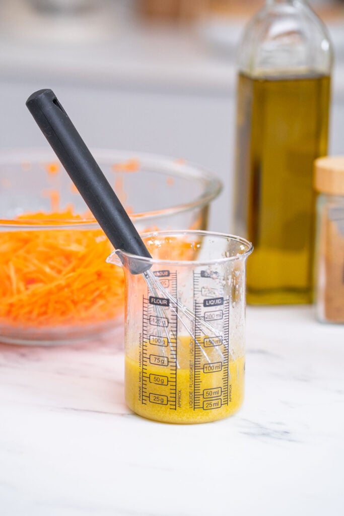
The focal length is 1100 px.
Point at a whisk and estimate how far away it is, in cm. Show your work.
Location: (104, 200)
Edges: (34, 92), (203, 350)
Apparent size = √((203 - 34)² + (350 - 92)²) = 308 px
Real size ≈ 17.8 cm
Depth = focal length · real size / apparent size = 1100 · 17.8 / 308 = 63.6 cm
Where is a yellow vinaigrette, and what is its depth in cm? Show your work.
Location: (185, 391)
Edges: (126, 392), (243, 391)
Apparent size = √((243 - 126)² + (392 - 391)²) = 117 px
Real size ≈ 6.7 cm
Depth = focal length · real size / apparent size = 1100 · 6.7 / 117 = 63.0 cm
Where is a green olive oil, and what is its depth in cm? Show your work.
Location: (279, 180)
Edges: (275, 302), (282, 76)
Apparent size = √((282 - 275)² + (302 - 76)²) = 226 px
Real size ≈ 16.7 cm
Depth = focal length · real size / apparent size = 1100 · 16.7 / 226 = 81.3 cm
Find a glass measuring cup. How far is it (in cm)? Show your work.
Location: (186, 326)
Edges: (181, 423), (190, 231)
Apparent size = √((190 - 181)² + (423 - 231)²) = 192 px
Real size ≈ 11.0 cm
Depth = focal length · real size / apparent size = 1100 · 11.0 / 192 = 63.0 cm
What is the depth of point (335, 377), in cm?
69.4
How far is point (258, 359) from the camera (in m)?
0.723
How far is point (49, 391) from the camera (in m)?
0.670
